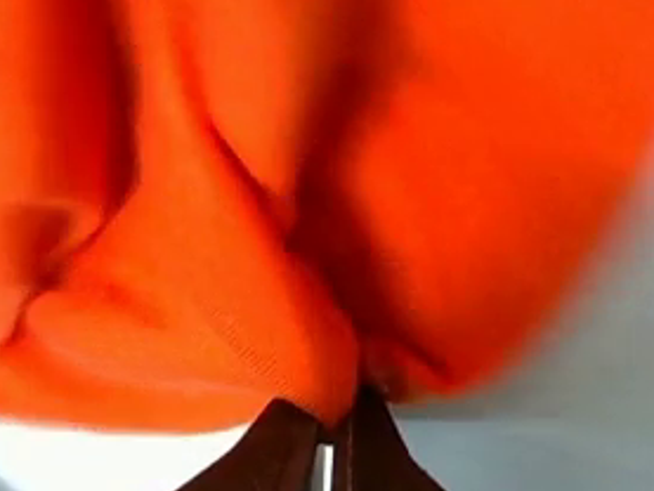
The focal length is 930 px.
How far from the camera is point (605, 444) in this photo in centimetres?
11.9

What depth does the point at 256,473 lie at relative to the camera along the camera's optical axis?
10.2 cm

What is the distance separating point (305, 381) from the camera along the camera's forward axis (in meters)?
0.131

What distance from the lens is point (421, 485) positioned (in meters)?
0.098

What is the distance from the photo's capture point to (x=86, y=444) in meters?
0.231

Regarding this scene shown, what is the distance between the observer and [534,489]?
0.132m

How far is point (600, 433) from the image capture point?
0.388ft

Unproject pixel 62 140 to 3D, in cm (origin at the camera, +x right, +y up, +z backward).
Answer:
(-4.0, 1.6, -14.3)

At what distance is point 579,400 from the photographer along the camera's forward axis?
0.118m

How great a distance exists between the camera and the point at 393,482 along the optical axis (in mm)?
98
